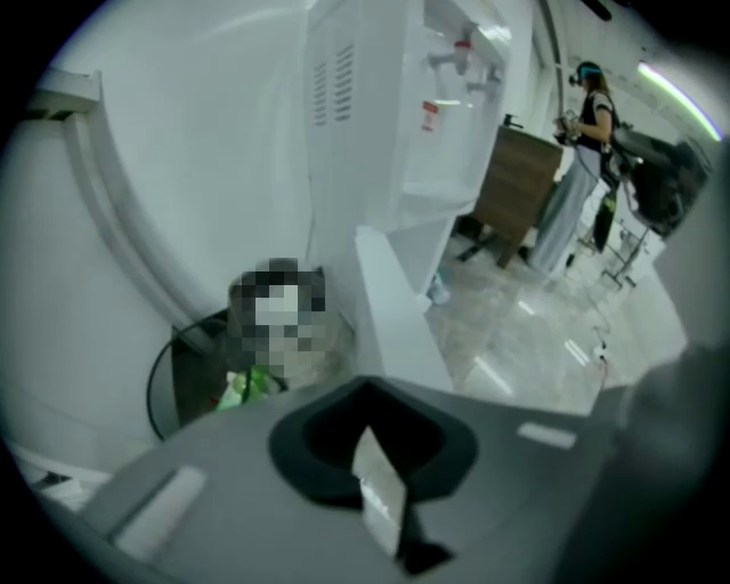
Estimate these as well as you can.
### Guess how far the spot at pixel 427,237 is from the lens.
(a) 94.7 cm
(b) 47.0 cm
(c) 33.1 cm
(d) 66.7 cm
b

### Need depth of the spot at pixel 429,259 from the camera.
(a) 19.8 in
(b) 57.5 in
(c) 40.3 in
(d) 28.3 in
a

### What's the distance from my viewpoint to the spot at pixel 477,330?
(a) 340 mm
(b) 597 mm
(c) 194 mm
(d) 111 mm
b

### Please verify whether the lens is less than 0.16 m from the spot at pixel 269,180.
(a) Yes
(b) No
b

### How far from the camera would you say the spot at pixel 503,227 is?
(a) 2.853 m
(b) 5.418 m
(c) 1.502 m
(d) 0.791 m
d

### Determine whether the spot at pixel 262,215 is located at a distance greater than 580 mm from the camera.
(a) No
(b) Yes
a

